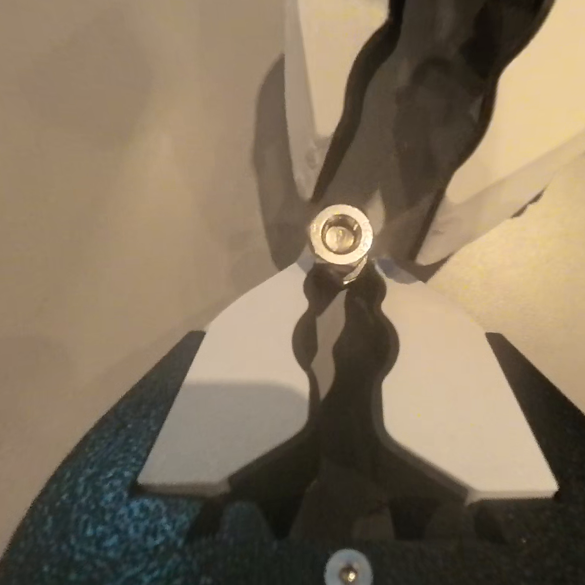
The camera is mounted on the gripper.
Where along the depth axis is the spot at (181,422), counting from the camera? Give it in inches. Number only.
3.0

How far from the camera would you say the spot at (565,55) is? Give it in inches. Number only.
2.7

Of the spot at (296,143) and the spot at (579,441), which lies nearer to the camera?
spot at (579,441)

Has the spot at (18,336) got more than 2.7 in of space between it and the camera?
yes

Give me the range from the camera to the spot at (107,73). Give it in inches. Number only.
6.8

Along the viewing direction, how far away is the spot at (178,261)? Give it in inches. Number only.
6.2

